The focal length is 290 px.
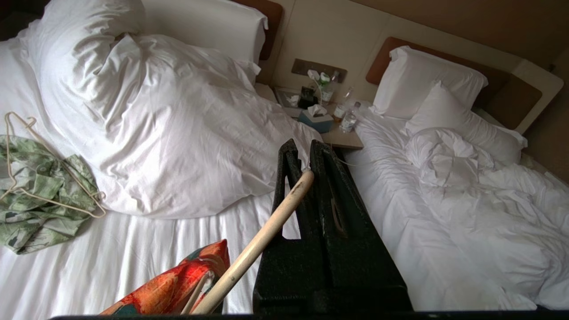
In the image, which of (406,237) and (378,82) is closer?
(406,237)

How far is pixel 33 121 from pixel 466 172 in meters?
1.661

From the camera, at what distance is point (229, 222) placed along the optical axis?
0.898 meters

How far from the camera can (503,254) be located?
37.35 inches

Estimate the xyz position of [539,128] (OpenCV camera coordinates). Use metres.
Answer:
(1.952, -0.242, 2.184)

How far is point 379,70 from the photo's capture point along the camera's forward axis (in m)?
1.774

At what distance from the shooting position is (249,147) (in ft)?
2.918

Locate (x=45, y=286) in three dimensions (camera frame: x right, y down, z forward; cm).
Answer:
(-52.8, 28.0, 63.7)

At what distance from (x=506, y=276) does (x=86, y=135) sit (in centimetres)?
135.0

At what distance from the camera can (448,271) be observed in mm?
1057

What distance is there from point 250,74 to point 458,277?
46.45 inches

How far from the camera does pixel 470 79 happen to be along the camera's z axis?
1.837m

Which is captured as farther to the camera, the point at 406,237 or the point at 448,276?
the point at 406,237

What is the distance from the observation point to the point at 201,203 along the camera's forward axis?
0.844m

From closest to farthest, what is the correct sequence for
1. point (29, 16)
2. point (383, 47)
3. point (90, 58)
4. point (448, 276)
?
point (90, 58) → point (448, 276) → point (29, 16) → point (383, 47)

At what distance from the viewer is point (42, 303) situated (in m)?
0.614

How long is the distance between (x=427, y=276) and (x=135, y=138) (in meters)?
1.115
